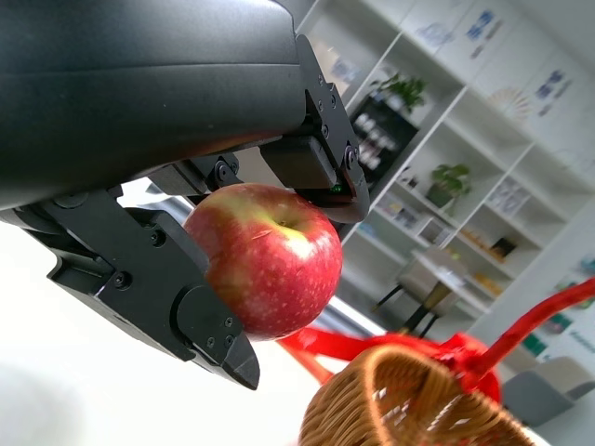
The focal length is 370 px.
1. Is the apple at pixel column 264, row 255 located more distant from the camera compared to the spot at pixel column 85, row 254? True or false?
true
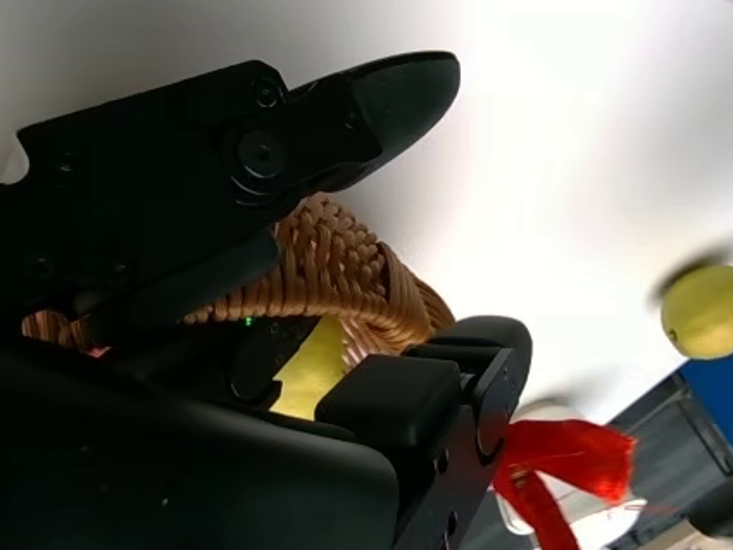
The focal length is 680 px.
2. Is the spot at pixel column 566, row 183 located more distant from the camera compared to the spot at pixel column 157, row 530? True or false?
true
